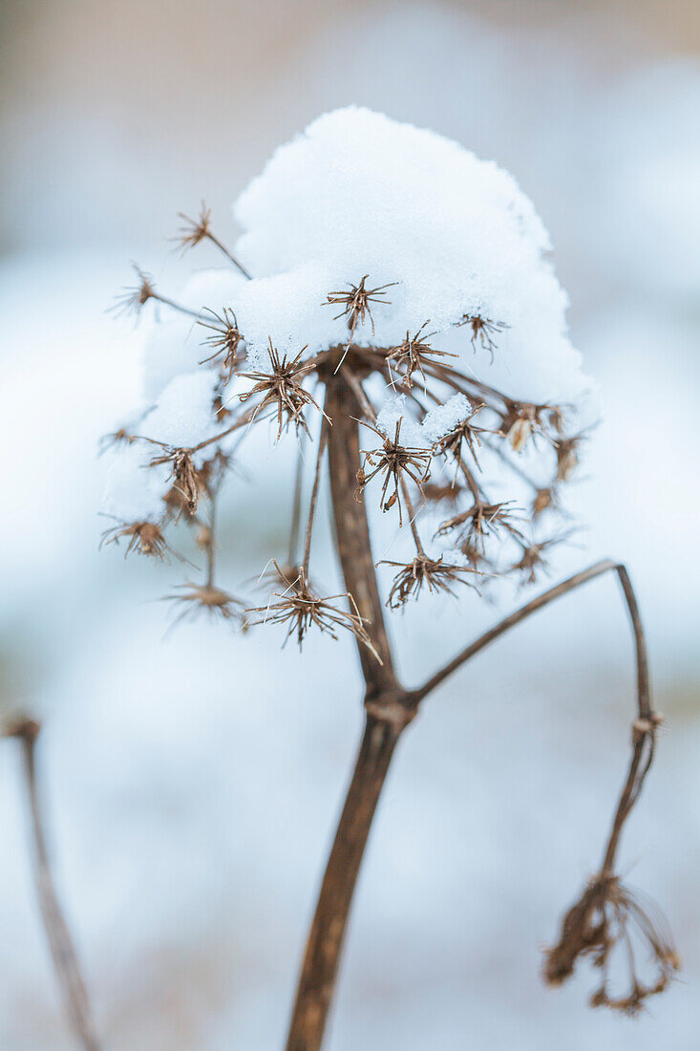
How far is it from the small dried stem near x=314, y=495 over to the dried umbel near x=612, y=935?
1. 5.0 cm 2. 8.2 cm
2

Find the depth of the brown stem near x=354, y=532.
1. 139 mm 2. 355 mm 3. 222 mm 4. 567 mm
1

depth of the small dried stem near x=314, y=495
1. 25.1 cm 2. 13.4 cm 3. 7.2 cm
2

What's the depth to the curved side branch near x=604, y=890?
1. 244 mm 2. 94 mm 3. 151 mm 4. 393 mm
3

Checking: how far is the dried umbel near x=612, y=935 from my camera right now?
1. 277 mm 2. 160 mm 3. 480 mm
2

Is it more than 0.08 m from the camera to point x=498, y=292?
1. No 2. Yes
2

